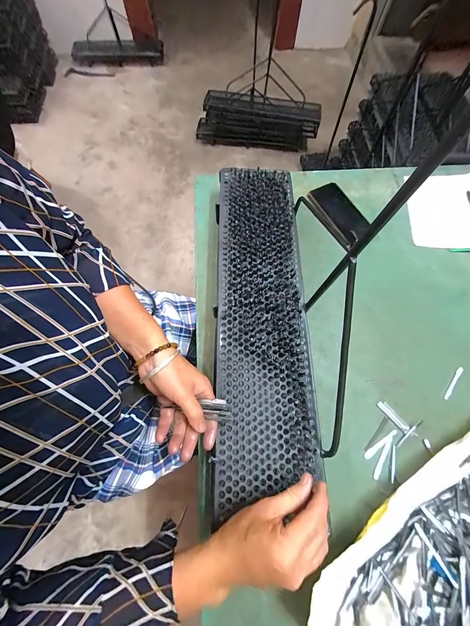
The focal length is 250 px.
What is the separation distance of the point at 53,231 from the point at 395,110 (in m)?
1.293

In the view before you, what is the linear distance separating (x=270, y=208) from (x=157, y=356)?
34.0 cm

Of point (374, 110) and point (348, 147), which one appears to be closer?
point (374, 110)

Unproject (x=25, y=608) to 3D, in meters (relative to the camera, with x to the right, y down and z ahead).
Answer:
(-0.191, 0.269, 0.225)

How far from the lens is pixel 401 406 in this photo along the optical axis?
415 millimetres

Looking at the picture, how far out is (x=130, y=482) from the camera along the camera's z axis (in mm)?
384

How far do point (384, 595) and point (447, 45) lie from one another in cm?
201.2

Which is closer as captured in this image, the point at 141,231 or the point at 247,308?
the point at 247,308

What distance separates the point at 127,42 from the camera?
1.880m

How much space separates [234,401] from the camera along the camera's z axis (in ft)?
1.163

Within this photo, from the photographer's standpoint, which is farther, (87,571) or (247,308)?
(247,308)

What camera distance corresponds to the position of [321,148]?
4.410 feet

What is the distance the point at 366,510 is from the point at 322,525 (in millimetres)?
172

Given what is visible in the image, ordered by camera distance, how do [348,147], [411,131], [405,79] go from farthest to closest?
[348,147] → [411,131] → [405,79]

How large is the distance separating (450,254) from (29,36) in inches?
110.19

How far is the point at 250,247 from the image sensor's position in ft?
1.418

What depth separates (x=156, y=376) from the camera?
292 millimetres

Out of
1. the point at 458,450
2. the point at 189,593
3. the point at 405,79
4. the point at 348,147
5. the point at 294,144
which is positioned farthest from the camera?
the point at 294,144

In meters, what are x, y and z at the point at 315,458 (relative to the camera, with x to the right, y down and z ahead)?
(0.107, 0.194, 0.330)

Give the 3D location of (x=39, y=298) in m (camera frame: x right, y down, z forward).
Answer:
(-0.172, -0.013, 0.217)

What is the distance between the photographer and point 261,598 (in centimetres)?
33.4

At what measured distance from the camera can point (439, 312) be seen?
47.0 centimetres

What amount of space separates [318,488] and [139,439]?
27.3 cm
